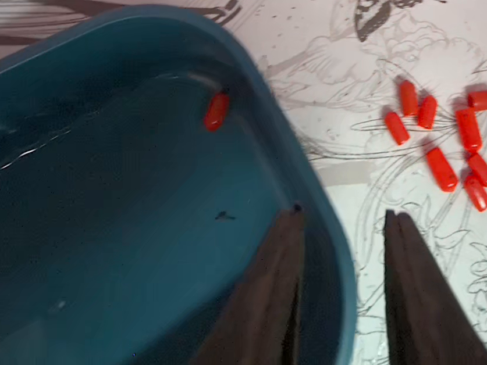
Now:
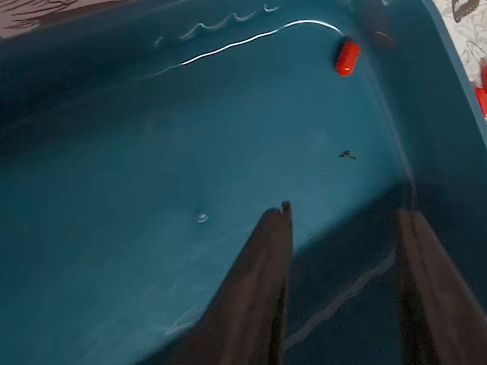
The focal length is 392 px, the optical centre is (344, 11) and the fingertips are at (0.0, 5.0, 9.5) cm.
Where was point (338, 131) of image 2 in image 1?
[211, 192]
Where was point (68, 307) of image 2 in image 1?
out of view
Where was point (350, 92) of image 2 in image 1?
[224, 146]
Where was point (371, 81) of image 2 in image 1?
[247, 127]
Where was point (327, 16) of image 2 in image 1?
[187, 70]
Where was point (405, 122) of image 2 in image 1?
[285, 170]
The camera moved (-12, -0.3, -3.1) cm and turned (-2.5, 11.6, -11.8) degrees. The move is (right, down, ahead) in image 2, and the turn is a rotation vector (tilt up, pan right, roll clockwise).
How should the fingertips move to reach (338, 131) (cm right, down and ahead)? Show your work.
Same point in image 1: (211, 192)
Lens distortion: small
Corrected for the turn = (211, 192) rotated by (2.5, -11.6, 11.8) degrees = (81, 148)
Parallax in x = 81 - 338 = -257 px
Pixels from centre = 81 - 344 = -263 px
Depth = (focal length * move right - pixels from centre * move ahead) / parallax = (392 * (-12) - (-263) * (-3.1)) / (-257) = (-4704 - 815.3) / (-257) = -5519.3 / (-257) = 21.5 cm
Right of the camera: about -0.3 cm
Down from the camera: about 6.2 cm
From the fingertips = (right, down, depth) - fingertips = (-0.3, 6.2, 21.5) - (0.0, 5.0, 9.5) = (-0.3, 1.2, 12.0) cm
Between the fingers? no
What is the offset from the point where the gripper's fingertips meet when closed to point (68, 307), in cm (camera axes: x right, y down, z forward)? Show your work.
Same point in image 1: out of view, so can't triangulate
Depth by eye: about 15.6 cm
Right of the camera: about -11.0 cm
Down from the camera: about 11.1 cm
From the fingertips = (right, down, depth) - fingertips = (-11.0, 11.1, 15.6) - (0.0, 5.0, 9.5) = (-11.0, 6.1, 6.1) cm
Between the fingers? no
